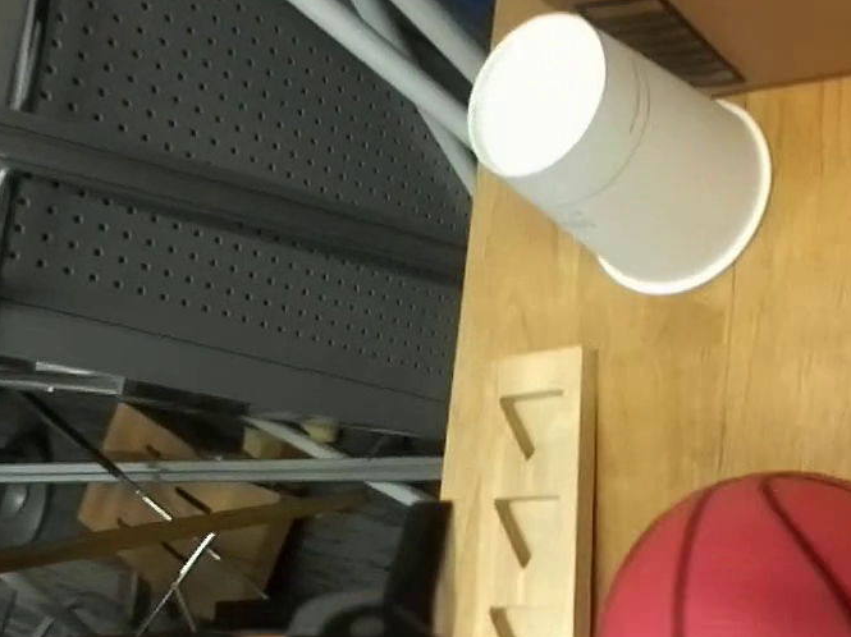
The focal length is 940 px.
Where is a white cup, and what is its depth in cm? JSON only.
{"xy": [632, 156], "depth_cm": 33.1}
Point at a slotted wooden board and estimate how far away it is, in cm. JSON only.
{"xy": [228, 578], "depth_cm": 164.9}
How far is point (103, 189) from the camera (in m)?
0.85
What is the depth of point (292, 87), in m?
1.03
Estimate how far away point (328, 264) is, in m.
1.15
